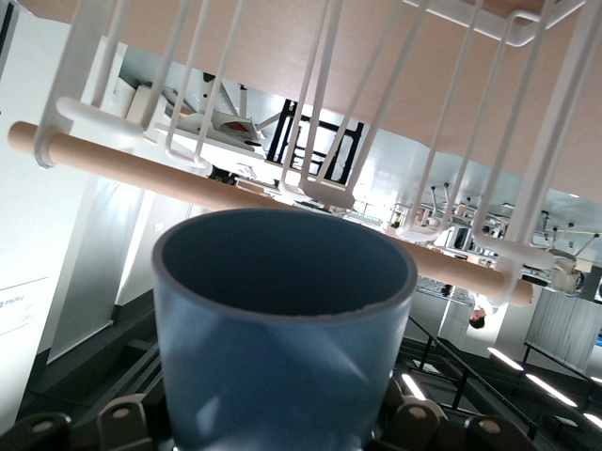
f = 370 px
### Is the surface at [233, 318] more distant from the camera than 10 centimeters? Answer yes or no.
no

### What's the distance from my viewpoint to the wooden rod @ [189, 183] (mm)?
It's 161 millimeters away.

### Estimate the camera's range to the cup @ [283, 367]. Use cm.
I'd estimate 7.4 centimeters.

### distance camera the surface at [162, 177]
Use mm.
159 millimeters from the camera.

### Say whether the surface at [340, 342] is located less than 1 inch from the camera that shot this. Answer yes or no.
no

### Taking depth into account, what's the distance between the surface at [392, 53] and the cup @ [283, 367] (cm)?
Estimated: 31.9 centimeters.

